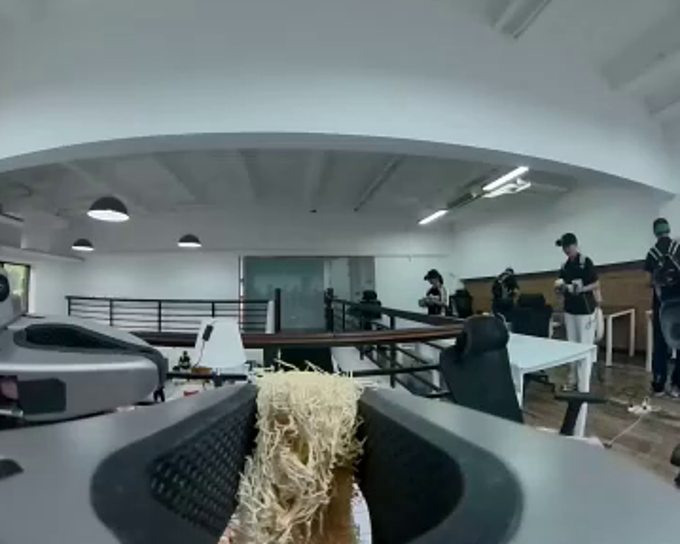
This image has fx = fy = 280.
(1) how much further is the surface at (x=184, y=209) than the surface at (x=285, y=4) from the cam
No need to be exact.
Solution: 4.2 m.
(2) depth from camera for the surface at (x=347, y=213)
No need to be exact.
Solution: 6.3 m.
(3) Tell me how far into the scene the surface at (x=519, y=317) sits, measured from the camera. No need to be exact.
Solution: 3.5 m.
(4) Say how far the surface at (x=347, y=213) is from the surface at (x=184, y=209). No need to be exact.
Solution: 3.7 m.
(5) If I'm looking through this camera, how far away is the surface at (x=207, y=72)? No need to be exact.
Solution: 1.4 m.
